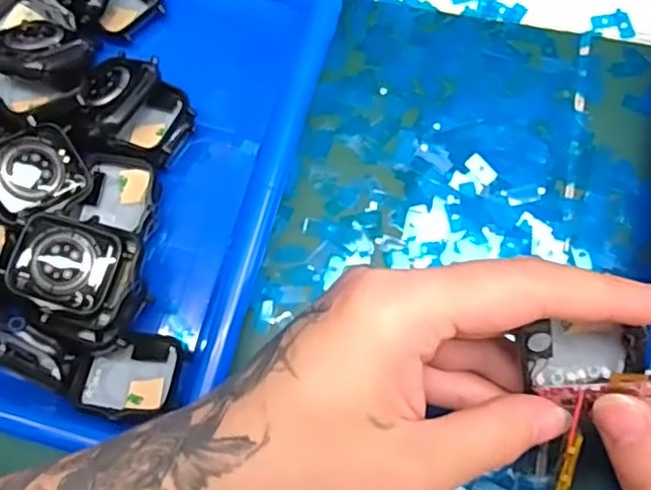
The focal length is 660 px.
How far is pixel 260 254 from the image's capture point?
0.941 ft

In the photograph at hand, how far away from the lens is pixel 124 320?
278 mm

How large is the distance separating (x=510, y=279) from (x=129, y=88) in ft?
0.639

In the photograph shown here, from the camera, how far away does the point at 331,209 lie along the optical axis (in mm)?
317

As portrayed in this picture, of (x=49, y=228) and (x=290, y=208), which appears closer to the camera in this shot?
(x=49, y=228)

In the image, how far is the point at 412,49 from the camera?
0.338 metres

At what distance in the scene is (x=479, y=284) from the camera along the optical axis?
0.595ft

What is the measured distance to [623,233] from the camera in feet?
1.035

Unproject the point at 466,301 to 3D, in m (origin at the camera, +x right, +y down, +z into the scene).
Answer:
(0.038, 0.015, 0.181)

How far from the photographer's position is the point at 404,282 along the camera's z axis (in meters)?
0.183

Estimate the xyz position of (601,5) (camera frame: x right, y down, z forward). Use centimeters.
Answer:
(14.2, -12.3, 34.0)

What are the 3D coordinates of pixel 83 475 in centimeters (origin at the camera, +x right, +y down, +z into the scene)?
(-7.4, 7.0, 20.2)

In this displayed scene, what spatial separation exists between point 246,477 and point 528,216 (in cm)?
19.1

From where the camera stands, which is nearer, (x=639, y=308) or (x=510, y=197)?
(x=639, y=308)

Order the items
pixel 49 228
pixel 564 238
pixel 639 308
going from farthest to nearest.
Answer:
1. pixel 564 238
2. pixel 49 228
3. pixel 639 308

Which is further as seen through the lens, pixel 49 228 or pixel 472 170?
pixel 472 170

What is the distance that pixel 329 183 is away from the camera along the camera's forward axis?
320 millimetres

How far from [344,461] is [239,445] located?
0.030 meters

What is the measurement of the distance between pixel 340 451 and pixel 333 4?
215 mm

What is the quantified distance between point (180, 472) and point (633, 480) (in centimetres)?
13.4

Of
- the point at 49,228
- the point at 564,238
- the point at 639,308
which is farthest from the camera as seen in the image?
the point at 564,238

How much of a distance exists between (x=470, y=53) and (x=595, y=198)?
95 millimetres

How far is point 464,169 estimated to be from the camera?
319 millimetres
